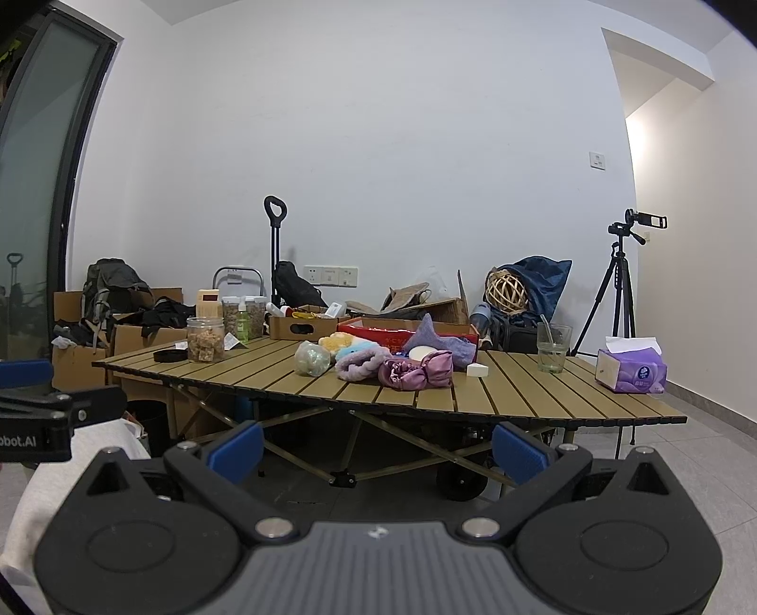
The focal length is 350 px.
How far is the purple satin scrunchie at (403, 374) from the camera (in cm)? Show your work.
Real size ~ 12.6 cm
Edge pixels: (378, 376), (452, 367)
Size in the image = sqrt((452 - 378)**2 + (376 - 367)**2) = 75 px
Depth = focal length * real size / size in the image = 350 * 12.6 / 75 = 58.8 cm
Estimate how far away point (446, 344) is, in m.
0.70
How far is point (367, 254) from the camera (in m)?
1.57
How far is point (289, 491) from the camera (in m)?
1.09
